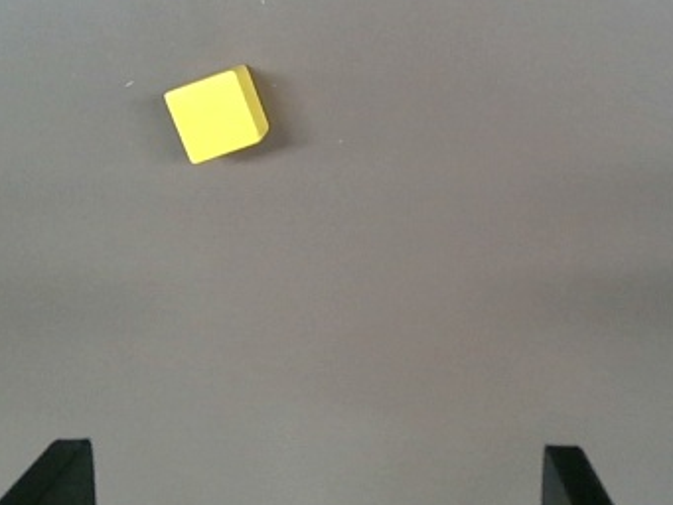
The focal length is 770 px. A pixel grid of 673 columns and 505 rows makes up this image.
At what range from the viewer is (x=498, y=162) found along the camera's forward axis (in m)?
0.54

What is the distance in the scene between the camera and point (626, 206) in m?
0.54

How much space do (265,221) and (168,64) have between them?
0.13 metres

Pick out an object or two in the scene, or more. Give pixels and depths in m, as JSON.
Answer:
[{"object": "block", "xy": [214, 113], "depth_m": 0.489}]

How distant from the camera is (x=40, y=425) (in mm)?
638

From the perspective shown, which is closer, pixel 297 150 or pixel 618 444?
pixel 297 150

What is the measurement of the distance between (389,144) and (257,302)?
15.7 cm

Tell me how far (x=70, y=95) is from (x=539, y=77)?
13.05 inches

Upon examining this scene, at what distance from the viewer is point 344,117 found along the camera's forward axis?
53.4 cm

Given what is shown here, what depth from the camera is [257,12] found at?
1.690 feet

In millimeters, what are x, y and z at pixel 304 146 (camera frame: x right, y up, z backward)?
(-22, 76, -544)

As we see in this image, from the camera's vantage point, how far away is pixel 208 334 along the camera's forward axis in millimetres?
599

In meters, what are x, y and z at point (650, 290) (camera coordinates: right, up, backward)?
(0.233, -0.028, -0.559)

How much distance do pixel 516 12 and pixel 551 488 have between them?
419 millimetres

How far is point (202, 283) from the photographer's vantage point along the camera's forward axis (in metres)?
0.59

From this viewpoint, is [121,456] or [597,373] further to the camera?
[121,456]

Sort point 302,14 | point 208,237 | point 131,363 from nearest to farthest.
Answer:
point 302,14 < point 208,237 < point 131,363

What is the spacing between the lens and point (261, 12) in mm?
515
